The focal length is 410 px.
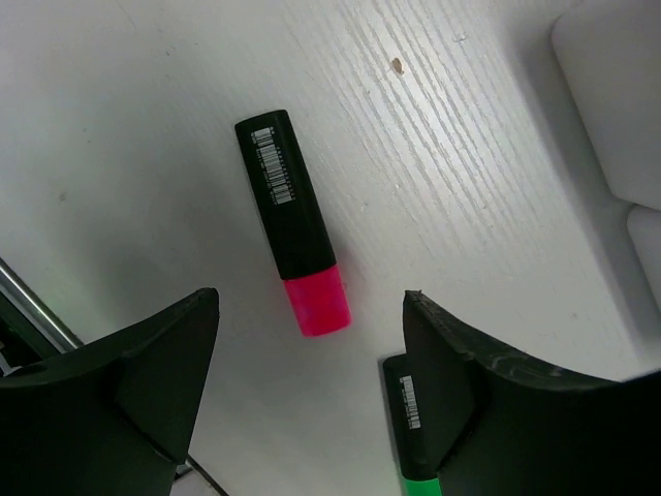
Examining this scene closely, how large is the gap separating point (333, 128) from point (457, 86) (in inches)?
2.26

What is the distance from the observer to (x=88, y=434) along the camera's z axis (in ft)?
0.227

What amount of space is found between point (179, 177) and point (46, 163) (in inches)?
2.37

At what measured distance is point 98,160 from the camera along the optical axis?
0.601ft

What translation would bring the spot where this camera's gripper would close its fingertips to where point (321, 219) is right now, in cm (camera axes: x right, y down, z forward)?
(0.5, -3.1, 3.6)

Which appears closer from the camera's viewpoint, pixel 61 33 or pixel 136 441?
pixel 136 441

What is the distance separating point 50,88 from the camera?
6.83 inches

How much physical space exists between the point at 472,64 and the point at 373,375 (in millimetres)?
161

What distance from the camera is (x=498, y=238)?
20.0 cm

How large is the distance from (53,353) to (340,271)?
0.514ft

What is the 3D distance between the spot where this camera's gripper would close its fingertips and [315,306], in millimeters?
43

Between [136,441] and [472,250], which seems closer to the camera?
[136,441]

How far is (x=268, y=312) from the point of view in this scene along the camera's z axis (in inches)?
8.21

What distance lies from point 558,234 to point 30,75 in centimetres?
25.3

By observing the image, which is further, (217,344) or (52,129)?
(217,344)

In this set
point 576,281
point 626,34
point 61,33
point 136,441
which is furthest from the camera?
point 576,281

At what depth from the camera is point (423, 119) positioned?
18.2 centimetres

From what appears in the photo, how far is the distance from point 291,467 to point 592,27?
0.258m

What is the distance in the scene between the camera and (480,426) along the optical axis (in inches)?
2.89

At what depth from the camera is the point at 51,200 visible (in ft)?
0.617

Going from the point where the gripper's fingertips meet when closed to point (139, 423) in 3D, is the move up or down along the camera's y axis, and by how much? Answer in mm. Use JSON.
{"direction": "down", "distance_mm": 21}

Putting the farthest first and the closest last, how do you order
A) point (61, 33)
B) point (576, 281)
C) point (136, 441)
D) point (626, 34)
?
point (576, 281) → point (61, 33) → point (626, 34) → point (136, 441)

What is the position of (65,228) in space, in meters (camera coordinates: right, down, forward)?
(-0.123, -0.011, 0.192)

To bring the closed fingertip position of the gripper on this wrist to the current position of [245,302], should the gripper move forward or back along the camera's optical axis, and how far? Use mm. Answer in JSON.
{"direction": "forward", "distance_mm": 57}

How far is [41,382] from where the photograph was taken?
0.061 m

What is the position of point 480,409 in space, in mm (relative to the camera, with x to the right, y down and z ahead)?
(29, 29, 73)

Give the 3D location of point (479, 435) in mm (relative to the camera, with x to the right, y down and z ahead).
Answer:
(29, 34, 74)
